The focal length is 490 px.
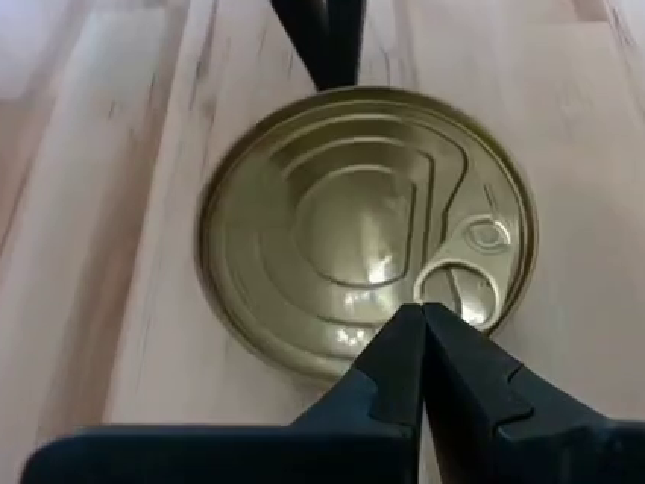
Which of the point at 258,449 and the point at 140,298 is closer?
the point at 258,449

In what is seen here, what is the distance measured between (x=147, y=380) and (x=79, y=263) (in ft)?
0.157

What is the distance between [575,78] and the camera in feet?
0.584

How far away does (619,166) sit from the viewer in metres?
0.159

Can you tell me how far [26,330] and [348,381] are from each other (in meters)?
0.130

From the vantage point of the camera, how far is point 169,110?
7.64 inches

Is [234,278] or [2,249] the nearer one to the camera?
[234,278]

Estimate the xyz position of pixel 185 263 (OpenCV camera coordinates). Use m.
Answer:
(-0.043, 0.007, 0.163)

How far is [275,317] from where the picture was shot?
4.64 inches

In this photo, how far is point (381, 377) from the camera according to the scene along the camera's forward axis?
0.227ft

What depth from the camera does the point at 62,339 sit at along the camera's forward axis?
6.18 inches

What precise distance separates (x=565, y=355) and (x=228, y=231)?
0.100 meters

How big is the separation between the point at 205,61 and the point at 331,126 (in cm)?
9.2

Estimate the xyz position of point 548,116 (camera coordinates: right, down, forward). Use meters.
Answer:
(0.083, -0.046, 0.172)

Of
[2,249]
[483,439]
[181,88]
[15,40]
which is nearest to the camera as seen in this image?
[483,439]

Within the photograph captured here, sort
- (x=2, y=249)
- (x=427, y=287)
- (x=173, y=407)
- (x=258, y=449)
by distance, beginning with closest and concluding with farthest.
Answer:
(x=258, y=449)
(x=427, y=287)
(x=173, y=407)
(x=2, y=249)

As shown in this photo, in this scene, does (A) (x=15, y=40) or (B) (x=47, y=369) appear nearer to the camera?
(B) (x=47, y=369)

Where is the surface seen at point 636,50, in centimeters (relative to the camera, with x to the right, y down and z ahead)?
(12.4, -7.6, 18.0)

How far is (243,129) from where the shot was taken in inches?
7.30

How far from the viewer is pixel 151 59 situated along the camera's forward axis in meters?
0.208

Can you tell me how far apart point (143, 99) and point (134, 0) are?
2.36 inches

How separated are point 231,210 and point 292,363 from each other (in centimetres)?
4.3

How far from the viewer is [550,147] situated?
165 millimetres
